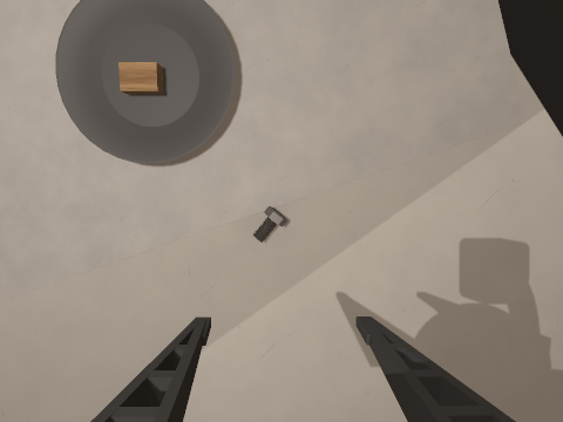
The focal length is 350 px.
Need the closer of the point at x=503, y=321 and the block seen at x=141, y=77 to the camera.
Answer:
The block seen at x=141, y=77.
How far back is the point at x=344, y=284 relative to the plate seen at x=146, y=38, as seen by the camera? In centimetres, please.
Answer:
6.1 cm.
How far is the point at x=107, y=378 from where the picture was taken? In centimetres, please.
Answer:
45.7 cm.
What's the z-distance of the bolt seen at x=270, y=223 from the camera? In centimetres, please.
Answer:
41.5 cm.
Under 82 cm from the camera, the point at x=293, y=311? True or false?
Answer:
True.
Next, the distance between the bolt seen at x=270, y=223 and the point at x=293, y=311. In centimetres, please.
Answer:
12.5 cm.
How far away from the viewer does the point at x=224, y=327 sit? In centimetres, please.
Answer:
45.3 cm.
